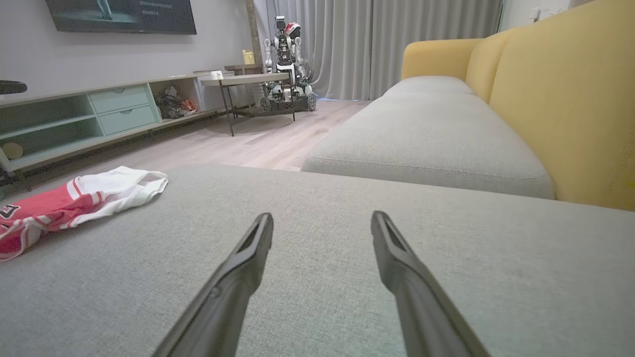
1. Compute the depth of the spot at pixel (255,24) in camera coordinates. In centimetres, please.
I'd estimate 305.9 centimetres.
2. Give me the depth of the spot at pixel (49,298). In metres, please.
I'd say 0.212 metres.
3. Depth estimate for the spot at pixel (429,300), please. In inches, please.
It's about 2.5 inches away.
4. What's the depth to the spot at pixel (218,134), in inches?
I'd say 88.4 inches.
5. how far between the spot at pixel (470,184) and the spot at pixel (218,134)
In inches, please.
The distance is about 85.6 inches.
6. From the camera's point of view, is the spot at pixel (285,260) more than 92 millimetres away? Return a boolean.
true
